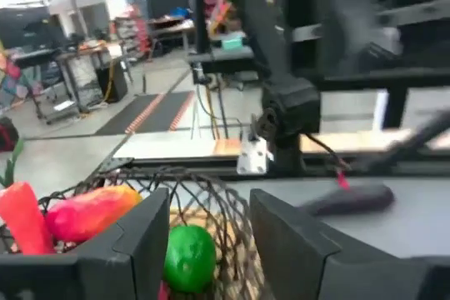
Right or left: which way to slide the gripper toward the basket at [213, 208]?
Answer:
My answer: right.
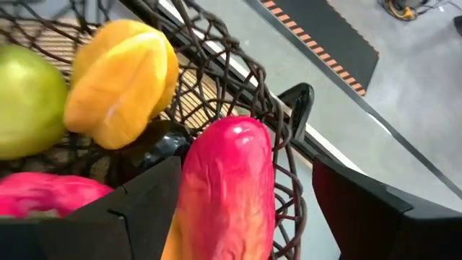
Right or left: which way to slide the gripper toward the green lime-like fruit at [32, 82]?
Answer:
My answer: left.
